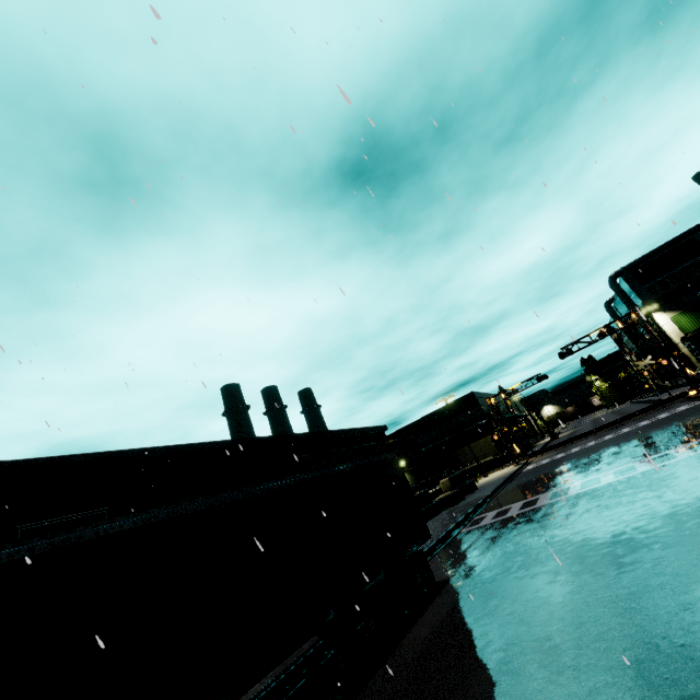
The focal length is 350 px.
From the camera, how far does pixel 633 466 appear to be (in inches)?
591

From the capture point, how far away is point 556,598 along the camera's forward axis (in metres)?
6.73

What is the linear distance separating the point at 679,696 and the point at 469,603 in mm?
5210

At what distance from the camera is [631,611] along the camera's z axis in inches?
211

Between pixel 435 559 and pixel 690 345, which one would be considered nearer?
pixel 435 559

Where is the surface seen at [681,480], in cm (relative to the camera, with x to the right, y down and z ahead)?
(991, 390, 1045)

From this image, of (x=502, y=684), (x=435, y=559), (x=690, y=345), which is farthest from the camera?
(x=690, y=345)

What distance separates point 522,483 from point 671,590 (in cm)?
2088

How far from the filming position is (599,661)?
4.63m

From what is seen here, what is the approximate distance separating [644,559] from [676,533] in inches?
48.4

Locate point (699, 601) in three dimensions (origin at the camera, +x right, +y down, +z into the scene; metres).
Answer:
(4.95, 3.56, 4.96)

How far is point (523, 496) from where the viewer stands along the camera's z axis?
1945cm

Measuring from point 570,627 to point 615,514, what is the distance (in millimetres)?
5954

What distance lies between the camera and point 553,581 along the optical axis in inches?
296

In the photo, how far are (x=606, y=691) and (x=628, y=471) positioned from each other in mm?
13427

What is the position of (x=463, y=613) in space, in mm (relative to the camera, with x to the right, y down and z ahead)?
(2550, 5924, 7883)

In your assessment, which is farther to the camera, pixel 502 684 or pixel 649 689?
pixel 502 684

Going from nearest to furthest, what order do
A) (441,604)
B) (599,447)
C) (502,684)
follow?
(502,684), (441,604), (599,447)

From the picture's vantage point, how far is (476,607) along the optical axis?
787cm

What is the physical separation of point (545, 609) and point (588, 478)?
1267cm

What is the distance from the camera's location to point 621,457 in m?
18.2

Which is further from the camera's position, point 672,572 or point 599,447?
point 599,447

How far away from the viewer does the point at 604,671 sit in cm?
443
